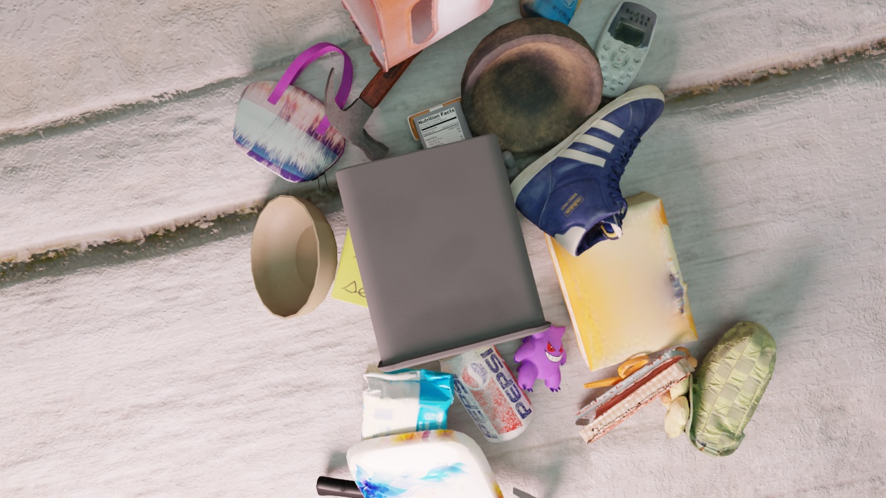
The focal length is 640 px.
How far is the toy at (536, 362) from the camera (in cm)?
84.5
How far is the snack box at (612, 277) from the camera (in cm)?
81.4
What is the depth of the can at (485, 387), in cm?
84.2
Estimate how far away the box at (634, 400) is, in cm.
82.7
